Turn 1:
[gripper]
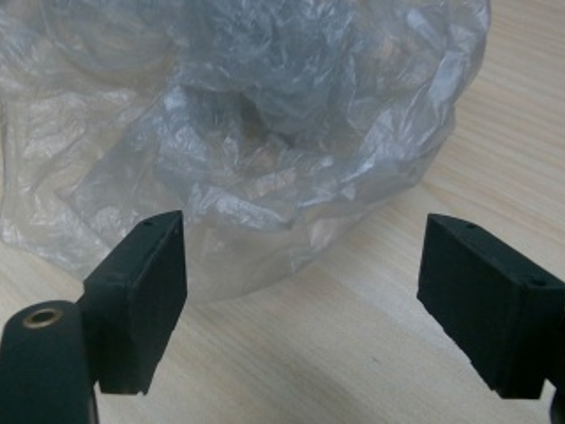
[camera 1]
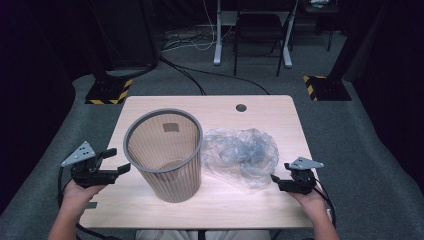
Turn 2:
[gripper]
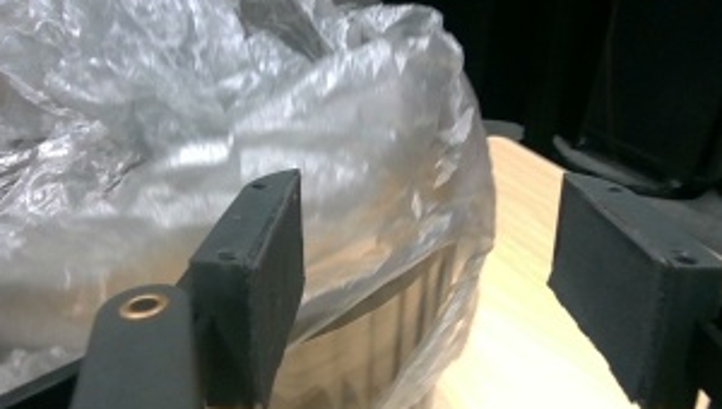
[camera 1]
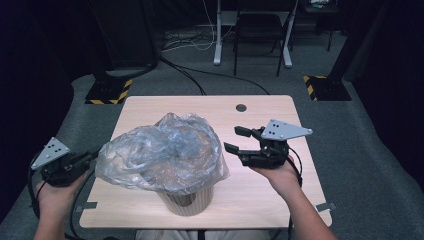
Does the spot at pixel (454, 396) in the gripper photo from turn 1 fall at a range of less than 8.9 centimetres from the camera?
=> no
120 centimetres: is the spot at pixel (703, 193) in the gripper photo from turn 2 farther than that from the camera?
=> yes
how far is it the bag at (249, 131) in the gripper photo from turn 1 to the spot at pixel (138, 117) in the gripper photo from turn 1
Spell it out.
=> six centimetres
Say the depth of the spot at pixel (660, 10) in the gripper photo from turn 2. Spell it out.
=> one hundred fifty centimetres
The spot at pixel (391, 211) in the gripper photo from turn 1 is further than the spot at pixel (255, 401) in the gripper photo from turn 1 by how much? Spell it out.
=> five centimetres
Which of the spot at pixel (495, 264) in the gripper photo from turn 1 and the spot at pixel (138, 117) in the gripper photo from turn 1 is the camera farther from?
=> the spot at pixel (138, 117) in the gripper photo from turn 1
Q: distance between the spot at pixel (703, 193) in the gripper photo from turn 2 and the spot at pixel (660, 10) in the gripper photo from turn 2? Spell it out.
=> sixty-eight centimetres
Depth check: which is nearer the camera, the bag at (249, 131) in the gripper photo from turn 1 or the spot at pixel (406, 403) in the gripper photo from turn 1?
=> the spot at pixel (406, 403) in the gripper photo from turn 1
